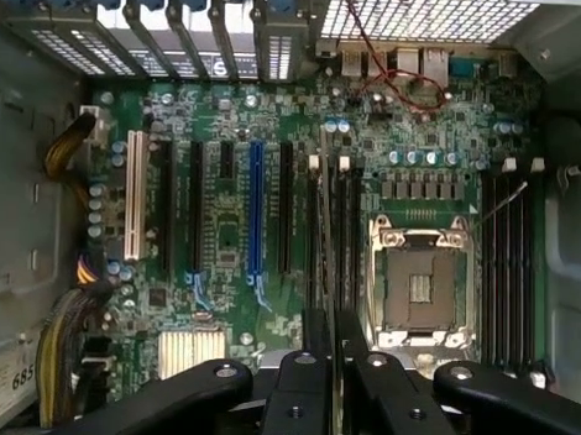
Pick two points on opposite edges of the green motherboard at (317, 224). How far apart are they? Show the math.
Real span ≈ 27.3 cm
Edges: (90, 241), (479, 212)
Apparent span = sqrt((479 - 90)^2 + (241 - 212)^2) = 390 px
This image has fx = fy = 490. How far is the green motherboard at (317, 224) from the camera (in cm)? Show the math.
Distance = focal length * real span / apparent span = 490 * 27.3 / 390 = 34.3 cm
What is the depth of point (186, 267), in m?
0.336
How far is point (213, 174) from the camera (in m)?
0.340
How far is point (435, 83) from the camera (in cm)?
31.7
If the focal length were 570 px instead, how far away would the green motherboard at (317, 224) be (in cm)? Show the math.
Distance = focal length * real span / apparent span = 570 * 27.3 / 390 = 39.9 cm
